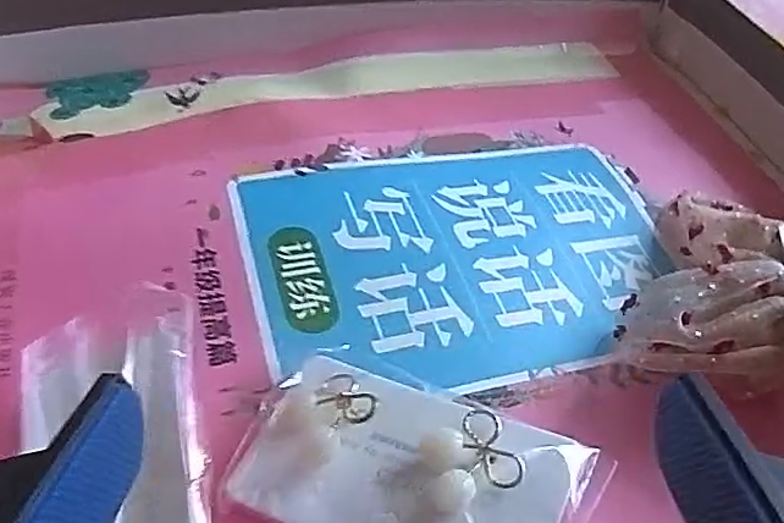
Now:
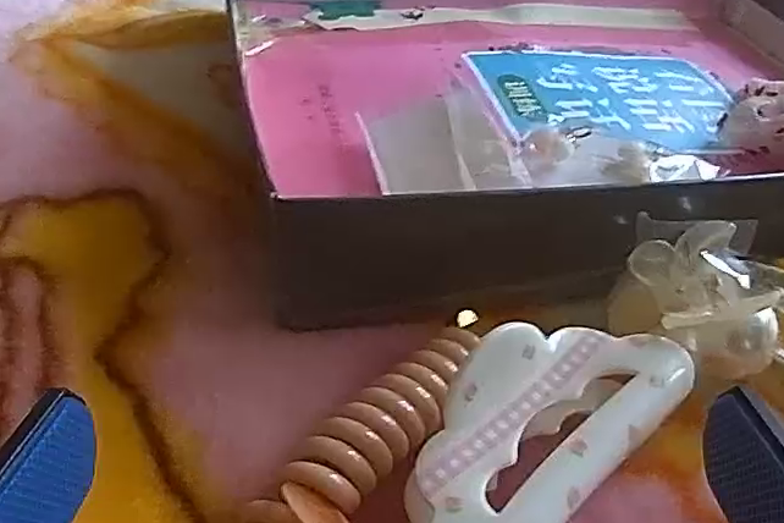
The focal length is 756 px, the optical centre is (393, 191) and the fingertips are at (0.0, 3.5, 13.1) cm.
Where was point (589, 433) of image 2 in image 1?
out of view
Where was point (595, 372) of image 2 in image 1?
out of view
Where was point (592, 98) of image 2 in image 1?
[420, 266]
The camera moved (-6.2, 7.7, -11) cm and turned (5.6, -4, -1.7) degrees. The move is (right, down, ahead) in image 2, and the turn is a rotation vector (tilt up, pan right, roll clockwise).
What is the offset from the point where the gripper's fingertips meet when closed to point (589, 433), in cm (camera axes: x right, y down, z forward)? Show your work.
Match in image 1: out of view, so can't triangulate
Estimated depth: about 14.4 cm
Right of the camera: about 4.0 cm
Down from the camera: about 4.9 cm
From the fingertips = (right, down, depth) - fingertips = (4.0, 4.9, 14.4) - (0.0, 3.5, 13.1) = (4.0, 1.4, 1.3) cm
Between the fingers? maybe
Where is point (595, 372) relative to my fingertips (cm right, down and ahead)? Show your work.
Match in image 1: out of view, so can't triangulate
Estimated depth: about 15.9 cm
Right of the camera: about 4.5 cm
Down from the camera: about 4.0 cm
From the fingertips = (right, down, depth) - fingertips = (4.5, 4.0, 15.9) - (0.0, 3.5, 13.1) = (4.5, 0.5, 2.8) cm
Between the fingers? no
